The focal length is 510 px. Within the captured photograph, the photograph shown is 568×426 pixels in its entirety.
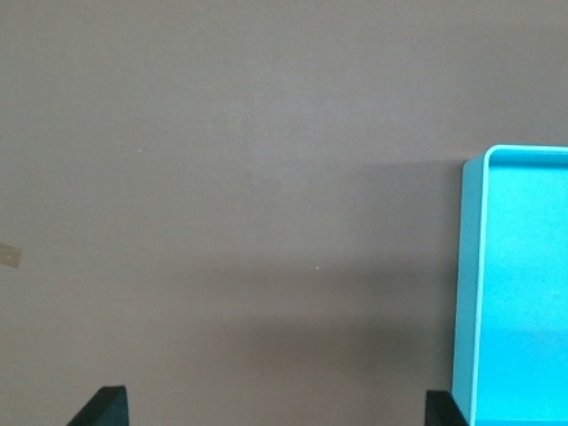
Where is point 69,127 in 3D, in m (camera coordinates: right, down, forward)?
(-0.239, -0.096, 0.581)

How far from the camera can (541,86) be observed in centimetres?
54.1

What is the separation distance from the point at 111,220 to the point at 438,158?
14.73 inches

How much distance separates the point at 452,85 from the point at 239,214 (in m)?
0.277

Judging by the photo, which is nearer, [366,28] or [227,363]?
[366,28]

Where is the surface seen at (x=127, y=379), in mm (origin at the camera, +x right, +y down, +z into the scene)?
(-182, 195, 597)

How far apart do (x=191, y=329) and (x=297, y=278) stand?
5.35 inches

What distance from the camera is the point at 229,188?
573 millimetres

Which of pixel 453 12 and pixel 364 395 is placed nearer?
pixel 453 12

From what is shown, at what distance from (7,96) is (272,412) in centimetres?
46.9

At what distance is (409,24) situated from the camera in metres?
0.547

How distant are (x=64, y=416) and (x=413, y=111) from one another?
21.11 inches

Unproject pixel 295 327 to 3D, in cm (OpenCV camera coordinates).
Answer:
(1.4, 13.1, 57.9)

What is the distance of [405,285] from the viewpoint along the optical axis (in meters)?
0.566

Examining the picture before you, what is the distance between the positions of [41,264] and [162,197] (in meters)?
0.162

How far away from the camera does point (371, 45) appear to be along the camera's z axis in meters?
0.551

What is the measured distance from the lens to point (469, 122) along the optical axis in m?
0.549

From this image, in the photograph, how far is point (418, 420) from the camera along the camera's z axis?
0.576 meters

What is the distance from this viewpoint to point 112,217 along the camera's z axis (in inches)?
23.02

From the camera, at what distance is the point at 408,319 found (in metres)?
0.569
